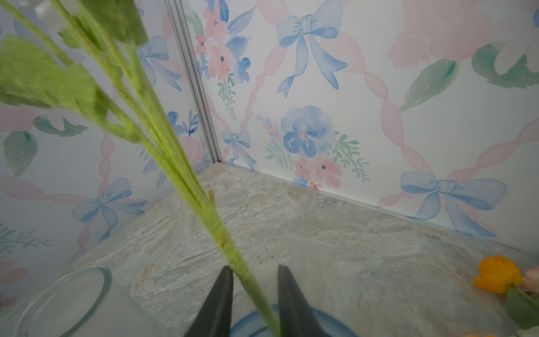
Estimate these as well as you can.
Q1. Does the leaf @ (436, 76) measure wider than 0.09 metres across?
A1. no

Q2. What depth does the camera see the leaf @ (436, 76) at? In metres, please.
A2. approximately 0.313 metres

